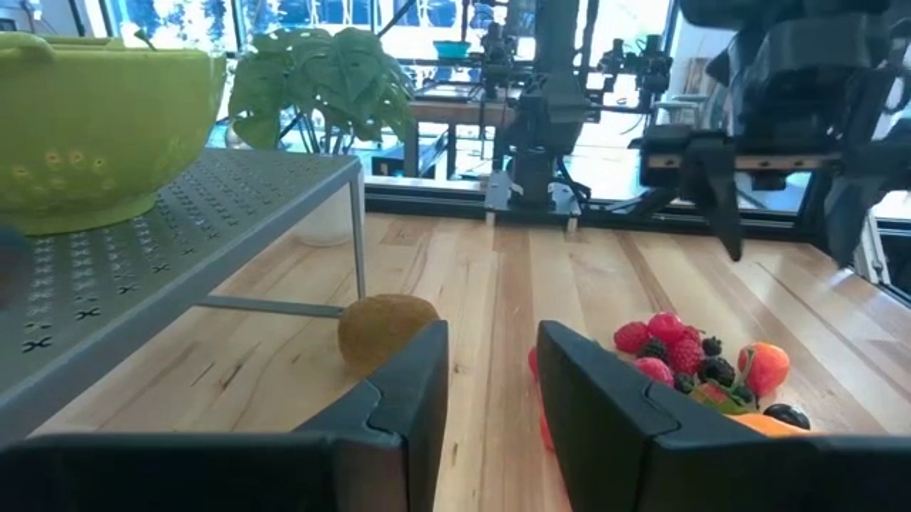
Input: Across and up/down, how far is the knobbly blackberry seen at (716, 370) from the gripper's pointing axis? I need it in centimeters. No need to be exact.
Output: Move 17 cm to the right and 13 cm down.
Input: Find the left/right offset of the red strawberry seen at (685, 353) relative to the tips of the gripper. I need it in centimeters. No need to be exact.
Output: Looks like 15 cm to the right.
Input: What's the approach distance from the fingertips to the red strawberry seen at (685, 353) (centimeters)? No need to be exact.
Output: 20 cm forward.
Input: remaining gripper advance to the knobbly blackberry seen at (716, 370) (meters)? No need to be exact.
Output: 0.18 m.
